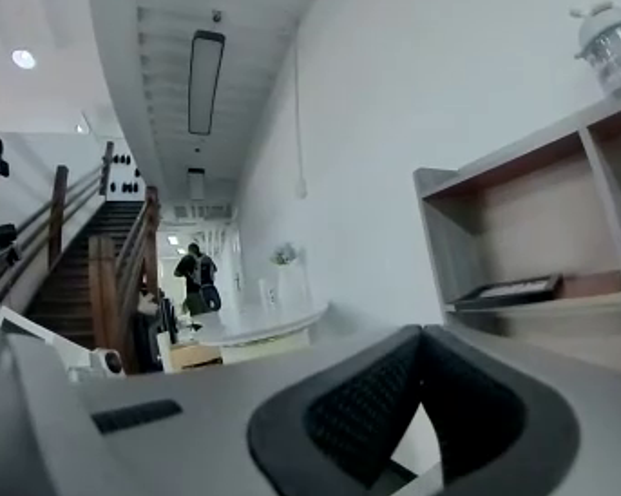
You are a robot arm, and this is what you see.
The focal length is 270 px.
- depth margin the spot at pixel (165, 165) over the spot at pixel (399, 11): 335 centimeters
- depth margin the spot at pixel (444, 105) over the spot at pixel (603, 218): 28 centimeters
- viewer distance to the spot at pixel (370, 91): 83 centimeters
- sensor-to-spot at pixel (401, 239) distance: 75 centimeters
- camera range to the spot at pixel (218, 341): 77 centimeters
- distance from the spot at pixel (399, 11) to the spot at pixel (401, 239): 74 centimeters
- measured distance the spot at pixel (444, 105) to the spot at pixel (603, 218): 44 centimeters
